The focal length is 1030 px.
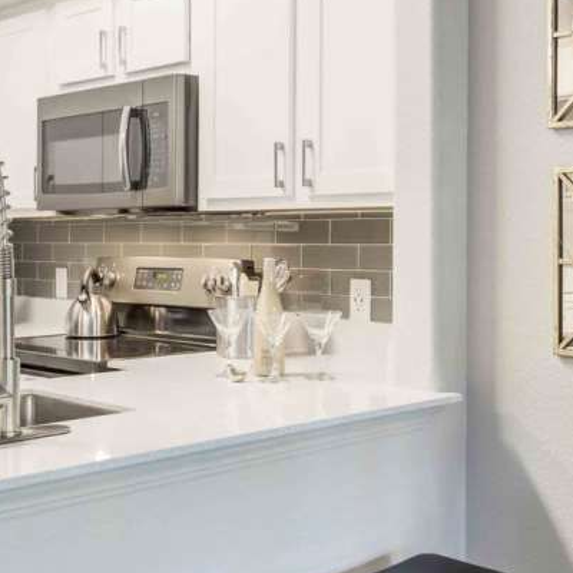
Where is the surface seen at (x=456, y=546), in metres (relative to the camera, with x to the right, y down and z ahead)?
(0.38, 0.59, 2.39)

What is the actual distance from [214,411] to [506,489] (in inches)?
28.2

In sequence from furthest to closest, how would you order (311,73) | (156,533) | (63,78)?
(63,78), (311,73), (156,533)

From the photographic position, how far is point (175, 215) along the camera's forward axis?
3.50 meters

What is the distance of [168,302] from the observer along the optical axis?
11.9ft

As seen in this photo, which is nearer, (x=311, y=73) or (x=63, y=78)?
(x=311, y=73)

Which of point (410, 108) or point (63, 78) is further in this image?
point (63, 78)

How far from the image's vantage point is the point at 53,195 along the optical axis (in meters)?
3.49

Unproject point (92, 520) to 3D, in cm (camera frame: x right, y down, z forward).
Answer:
(-31, 37, 164)

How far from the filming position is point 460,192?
7.73 ft

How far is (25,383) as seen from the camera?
2.50 m

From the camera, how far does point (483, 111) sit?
2342 millimetres

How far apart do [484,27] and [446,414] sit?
870mm

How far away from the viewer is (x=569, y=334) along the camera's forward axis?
2.20m

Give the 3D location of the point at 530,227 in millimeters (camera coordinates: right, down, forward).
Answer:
(525, -129, 2269)

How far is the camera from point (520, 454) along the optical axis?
231cm

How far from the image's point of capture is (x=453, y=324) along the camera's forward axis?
92.7 inches

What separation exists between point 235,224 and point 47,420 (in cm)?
130

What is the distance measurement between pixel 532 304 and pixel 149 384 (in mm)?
895

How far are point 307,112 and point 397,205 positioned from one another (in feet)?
1.77

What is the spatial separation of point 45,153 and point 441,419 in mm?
1858

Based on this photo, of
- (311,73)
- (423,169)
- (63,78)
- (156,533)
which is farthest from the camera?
(63,78)

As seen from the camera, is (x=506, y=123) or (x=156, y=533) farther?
(x=506, y=123)
